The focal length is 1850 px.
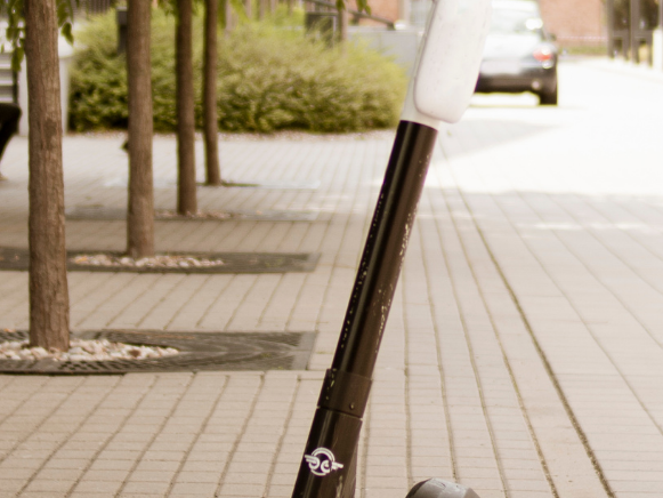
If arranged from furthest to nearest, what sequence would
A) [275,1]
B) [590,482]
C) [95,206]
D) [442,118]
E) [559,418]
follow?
1. [275,1]
2. [95,206]
3. [559,418]
4. [590,482]
5. [442,118]

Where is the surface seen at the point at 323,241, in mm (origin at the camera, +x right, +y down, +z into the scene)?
(-61, -57, 14248)

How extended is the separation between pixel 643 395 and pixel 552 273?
4.28 meters

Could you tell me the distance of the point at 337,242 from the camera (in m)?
14.2

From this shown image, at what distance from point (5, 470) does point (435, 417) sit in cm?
189

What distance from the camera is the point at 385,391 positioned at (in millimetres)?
8199

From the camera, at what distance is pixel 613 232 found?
14856 mm

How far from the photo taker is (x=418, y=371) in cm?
867

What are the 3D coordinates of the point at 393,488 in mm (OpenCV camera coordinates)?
(209, 812, 6274)

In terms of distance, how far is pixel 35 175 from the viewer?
340 inches

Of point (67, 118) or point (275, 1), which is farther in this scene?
point (275, 1)

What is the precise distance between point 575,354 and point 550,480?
8.93 ft

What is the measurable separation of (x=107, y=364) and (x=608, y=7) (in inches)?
2735

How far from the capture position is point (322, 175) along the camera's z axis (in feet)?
68.1

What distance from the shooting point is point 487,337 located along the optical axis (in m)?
9.68

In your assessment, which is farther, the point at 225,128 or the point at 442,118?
the point at 225,128

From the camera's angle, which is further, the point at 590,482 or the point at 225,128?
the point at 225,128

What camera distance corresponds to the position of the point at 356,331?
13.4 feet

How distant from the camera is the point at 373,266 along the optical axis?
13.3 ft

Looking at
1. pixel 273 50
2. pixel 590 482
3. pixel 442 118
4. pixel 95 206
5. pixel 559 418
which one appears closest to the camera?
pixel 442 118

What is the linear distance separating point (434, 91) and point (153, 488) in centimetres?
266

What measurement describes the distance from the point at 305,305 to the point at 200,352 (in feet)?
5.83

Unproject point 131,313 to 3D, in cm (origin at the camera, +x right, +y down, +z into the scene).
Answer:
(-112, 36, 1044)
